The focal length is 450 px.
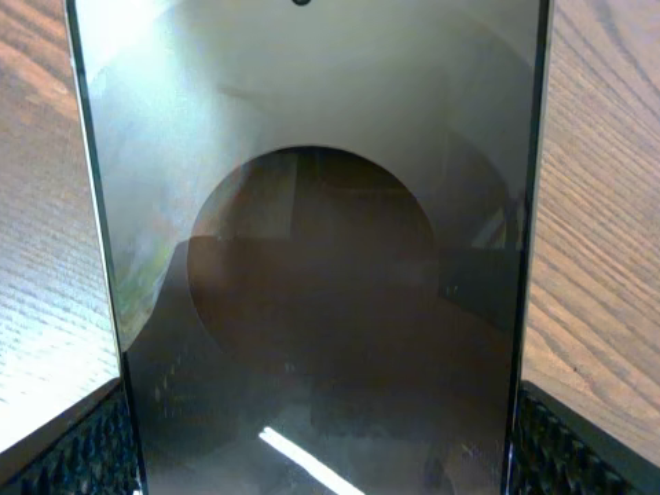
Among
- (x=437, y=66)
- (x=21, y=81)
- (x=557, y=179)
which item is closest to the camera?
(x=437, y=66)

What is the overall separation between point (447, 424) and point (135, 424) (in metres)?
0.058

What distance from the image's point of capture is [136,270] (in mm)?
79

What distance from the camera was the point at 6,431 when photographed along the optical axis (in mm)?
200

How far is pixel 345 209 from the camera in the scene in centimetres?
7.7

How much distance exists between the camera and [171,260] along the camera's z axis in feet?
0.258

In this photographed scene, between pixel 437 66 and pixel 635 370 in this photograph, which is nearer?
pixel 437 66

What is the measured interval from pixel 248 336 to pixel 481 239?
45 mm

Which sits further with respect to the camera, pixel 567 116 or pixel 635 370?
pixel 635 370

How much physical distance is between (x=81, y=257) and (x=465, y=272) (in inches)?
7.45

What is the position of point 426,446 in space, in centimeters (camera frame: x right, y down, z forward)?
(1.9, 3.8, 8.5)

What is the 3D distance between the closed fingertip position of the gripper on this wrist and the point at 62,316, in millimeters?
165

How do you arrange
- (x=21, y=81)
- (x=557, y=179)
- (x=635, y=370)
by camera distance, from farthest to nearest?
(x=635, y=370), (x=557, y=179), (x=21, y=81)

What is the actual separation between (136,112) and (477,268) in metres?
0.064

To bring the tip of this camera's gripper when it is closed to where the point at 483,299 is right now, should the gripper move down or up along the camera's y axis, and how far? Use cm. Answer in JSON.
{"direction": "up", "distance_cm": 2.5}

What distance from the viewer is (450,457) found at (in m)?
0.085

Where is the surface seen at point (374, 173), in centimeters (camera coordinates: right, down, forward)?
(0.8, -1.3, 7.6)

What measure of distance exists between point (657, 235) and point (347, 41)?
0.343 meters

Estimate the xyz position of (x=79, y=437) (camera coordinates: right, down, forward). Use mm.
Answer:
(-38, 29, 66)

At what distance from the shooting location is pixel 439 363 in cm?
8.2

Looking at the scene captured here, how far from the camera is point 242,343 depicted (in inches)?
3.19

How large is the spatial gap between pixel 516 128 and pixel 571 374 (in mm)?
279

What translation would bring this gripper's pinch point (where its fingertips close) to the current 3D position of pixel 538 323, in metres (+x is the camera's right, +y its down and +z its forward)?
(0.136, 0.016, 0.193)

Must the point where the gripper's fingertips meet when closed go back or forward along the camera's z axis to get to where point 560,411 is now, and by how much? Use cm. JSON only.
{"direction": "back", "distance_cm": 2.0}

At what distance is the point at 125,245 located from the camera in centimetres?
7.8

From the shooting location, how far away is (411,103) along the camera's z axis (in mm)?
74

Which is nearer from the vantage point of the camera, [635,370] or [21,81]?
[21,81]
